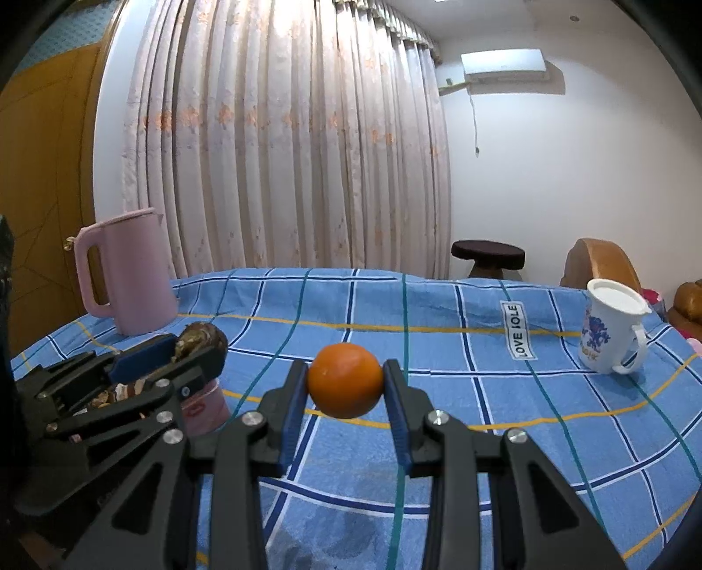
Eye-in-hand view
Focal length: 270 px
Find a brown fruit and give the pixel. (200, 344)
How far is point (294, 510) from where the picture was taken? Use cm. 13.3 centimetres
